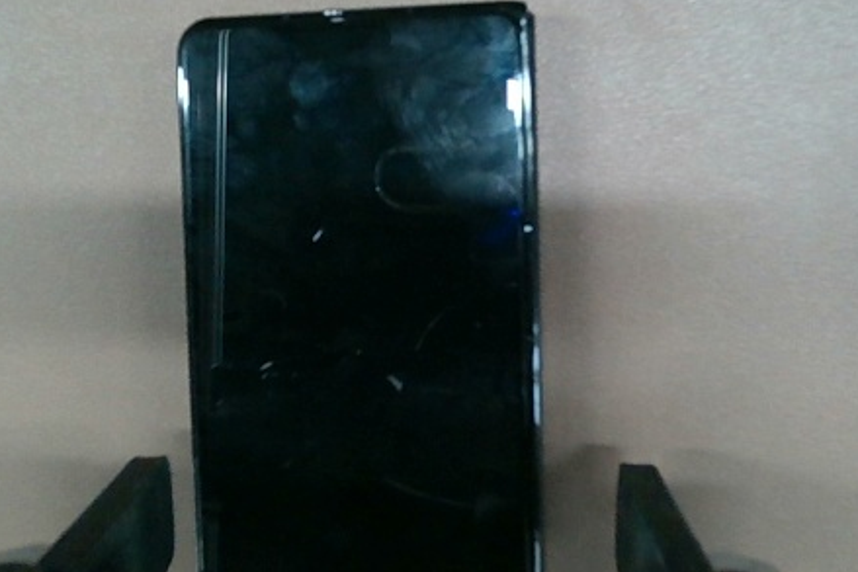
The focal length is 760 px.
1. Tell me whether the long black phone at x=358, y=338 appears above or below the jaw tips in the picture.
Above.
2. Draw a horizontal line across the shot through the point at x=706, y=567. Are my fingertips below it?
No.
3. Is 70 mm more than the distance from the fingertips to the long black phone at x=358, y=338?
Yes.
